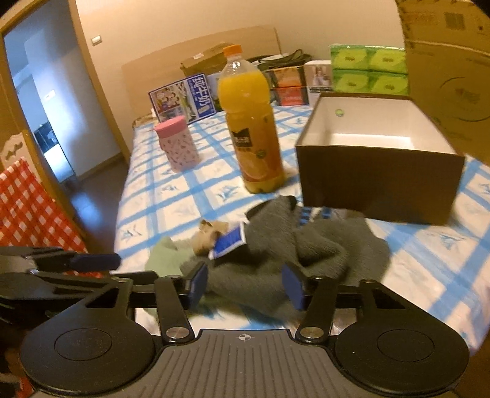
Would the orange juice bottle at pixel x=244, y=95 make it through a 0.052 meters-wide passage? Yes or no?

No.

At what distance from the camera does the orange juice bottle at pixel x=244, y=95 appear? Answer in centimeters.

33.3 centimeters.

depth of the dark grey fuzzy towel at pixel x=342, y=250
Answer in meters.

0.218 meters.

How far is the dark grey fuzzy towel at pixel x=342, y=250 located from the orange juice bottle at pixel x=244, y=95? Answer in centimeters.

27.1 centimeters.

